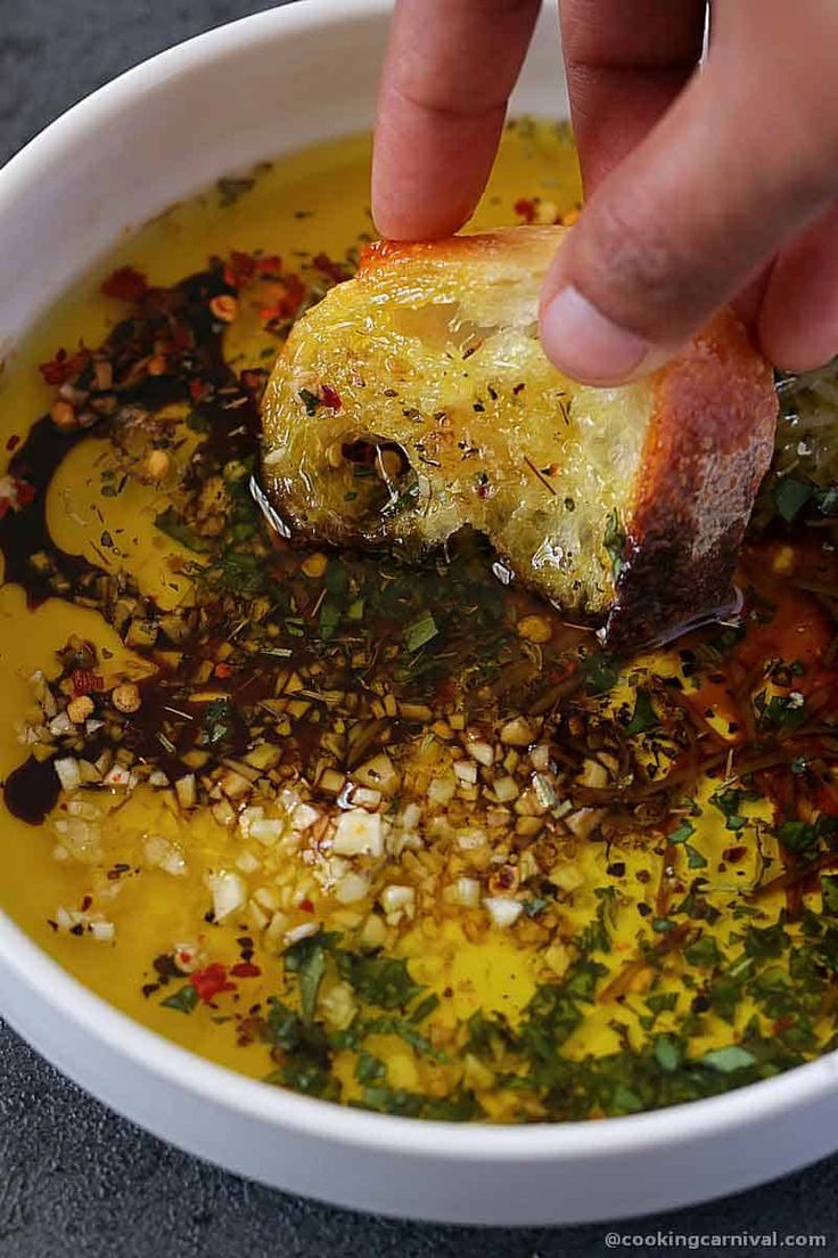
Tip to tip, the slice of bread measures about 2.7 in.
